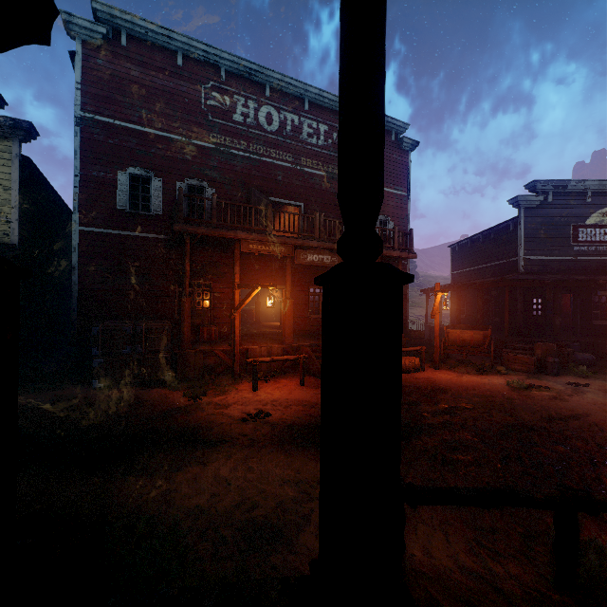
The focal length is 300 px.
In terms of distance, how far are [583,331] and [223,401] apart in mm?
18191

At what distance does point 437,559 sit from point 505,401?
6437 mm

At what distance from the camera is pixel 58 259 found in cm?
1447

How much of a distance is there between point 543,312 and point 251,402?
15696mm

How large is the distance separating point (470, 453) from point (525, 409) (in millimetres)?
3470

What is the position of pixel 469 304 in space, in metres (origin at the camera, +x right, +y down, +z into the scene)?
(11.35, 0.10, 20.69)

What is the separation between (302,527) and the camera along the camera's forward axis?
3.38 meters

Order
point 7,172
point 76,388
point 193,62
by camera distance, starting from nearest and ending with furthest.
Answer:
point 76,388 < point 7,172 < point 193,62

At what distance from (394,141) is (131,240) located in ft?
48.6

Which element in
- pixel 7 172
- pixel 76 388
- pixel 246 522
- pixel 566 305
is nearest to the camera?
pixel 246 522

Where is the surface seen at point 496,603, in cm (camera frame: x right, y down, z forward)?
(162, 252, 254)

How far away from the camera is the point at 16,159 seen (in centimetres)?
973

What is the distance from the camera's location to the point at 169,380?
31.3 feet

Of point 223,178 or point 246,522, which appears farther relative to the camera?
point 223,178

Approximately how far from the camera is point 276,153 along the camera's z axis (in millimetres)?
14023

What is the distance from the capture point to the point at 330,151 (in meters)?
15.4

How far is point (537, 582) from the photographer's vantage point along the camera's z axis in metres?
2.76

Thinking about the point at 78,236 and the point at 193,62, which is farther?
the point at 193,62

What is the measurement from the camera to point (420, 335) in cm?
1847

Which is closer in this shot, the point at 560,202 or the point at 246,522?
the point at 246,522

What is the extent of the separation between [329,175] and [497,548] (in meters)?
15.2

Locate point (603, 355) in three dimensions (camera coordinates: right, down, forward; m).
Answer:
(13.53, 2.33, 13.68)

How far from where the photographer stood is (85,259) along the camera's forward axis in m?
10.7
